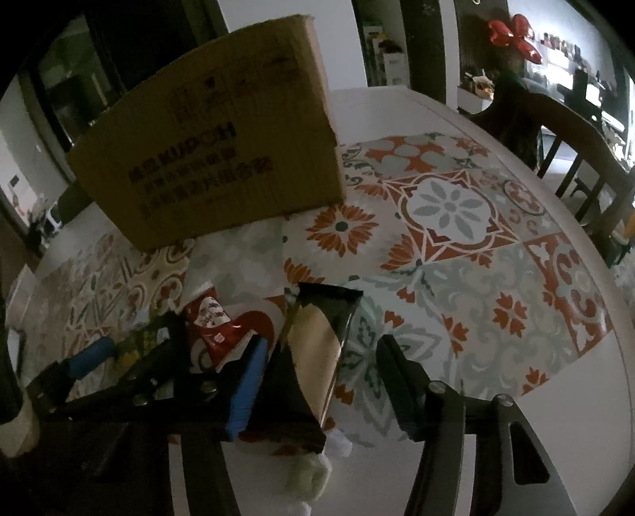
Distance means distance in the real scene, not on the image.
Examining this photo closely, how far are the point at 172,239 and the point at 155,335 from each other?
4.22 inches

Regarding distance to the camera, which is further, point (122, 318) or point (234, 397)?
point (122, 318)

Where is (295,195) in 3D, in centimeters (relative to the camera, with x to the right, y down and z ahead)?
(-2.0, -6.0, 18.2)

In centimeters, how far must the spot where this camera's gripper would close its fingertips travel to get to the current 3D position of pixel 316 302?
2.1

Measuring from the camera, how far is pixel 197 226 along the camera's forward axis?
199 mm

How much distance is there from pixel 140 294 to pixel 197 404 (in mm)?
183

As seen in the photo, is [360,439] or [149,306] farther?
[149,306]

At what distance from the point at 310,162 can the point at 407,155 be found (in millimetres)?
125

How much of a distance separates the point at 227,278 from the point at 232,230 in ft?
0.172

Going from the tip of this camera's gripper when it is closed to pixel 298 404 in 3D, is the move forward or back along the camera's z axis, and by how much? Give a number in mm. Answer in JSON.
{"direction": "back", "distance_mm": 33}

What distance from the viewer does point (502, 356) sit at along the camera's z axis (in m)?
0.102

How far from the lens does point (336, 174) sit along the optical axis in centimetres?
16.8

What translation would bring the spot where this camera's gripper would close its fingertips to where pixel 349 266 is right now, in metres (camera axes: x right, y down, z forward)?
(0.017, -0.041, 0.028)

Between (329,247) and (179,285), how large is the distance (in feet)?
0.421

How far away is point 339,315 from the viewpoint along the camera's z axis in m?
0.128

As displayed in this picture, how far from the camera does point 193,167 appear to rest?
148 mm

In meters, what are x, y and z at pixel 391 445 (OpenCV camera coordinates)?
(0.033, 0.083, 0.093)

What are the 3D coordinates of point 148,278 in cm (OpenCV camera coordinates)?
(-17.1, 0.5, 19.8)

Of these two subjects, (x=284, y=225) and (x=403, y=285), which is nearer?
(x=403, y=285)

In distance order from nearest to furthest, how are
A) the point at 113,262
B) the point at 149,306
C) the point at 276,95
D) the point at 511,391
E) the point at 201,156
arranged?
the point at 511,391 → the point at 276,95 → the point at 201,156 → the point at 149,306 → the point at 113,262

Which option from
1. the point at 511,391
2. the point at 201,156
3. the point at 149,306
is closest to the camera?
the point at 511,391

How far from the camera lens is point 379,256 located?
0.157 meters

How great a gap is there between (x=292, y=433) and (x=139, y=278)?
0.711ft

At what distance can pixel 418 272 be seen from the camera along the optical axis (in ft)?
0.474

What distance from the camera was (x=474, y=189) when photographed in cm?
17.7

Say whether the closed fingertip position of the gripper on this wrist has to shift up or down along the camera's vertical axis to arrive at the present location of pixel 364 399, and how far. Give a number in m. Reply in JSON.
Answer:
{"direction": "down", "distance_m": 0.027}

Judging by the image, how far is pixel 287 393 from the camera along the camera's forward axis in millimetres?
99
